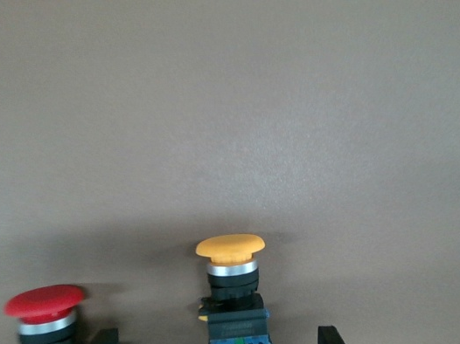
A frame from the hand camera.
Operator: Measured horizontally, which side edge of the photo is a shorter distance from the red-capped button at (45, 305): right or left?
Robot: left
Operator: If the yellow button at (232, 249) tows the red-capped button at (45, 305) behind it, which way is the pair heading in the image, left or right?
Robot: right
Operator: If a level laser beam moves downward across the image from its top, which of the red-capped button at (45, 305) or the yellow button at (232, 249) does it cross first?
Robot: the yellow button
